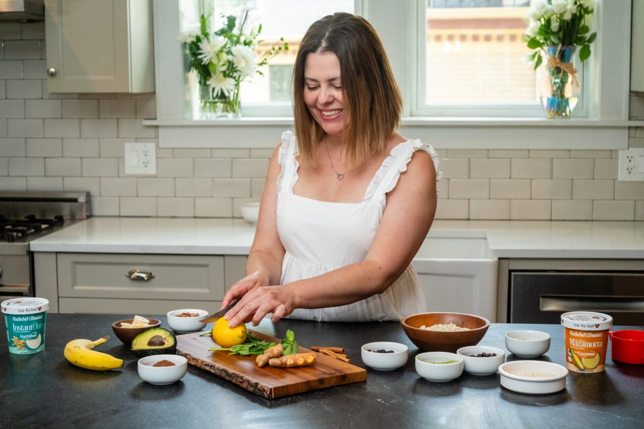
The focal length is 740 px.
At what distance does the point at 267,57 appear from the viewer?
3.61 m

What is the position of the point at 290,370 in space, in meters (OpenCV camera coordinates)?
(-0.06, 0.31, 1.45)

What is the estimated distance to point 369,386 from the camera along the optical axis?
1410mm

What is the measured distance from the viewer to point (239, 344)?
1.58 metres

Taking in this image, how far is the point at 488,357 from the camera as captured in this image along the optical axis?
146 cm

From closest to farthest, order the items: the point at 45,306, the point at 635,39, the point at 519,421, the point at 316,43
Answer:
the point at 519,421
the point at 45,306
the point at 316,43
the point at 635,39

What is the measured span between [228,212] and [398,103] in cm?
164

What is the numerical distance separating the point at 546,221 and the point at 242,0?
180 cm

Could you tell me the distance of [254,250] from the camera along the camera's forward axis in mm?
2170

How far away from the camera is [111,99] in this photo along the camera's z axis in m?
3.58

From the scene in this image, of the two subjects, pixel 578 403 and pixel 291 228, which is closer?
pixel 578 403

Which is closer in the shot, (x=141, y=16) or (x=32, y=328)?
(x=32, y=328)

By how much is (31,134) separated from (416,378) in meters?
2.83

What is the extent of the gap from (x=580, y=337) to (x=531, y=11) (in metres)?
2.18

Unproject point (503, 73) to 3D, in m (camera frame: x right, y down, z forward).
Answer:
(0.87, -0.67, 3.52)

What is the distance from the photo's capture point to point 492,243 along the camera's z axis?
2.80 m

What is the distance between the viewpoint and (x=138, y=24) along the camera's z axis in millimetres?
3299

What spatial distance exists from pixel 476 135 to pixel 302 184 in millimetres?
1470

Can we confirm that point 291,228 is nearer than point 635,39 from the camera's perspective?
Yes

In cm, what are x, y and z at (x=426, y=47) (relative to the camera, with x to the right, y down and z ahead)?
(50, -80, 353)

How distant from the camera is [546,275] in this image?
2.70 m

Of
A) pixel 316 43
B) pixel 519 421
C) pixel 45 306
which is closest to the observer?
pixel 519 421

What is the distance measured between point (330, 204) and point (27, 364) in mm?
885
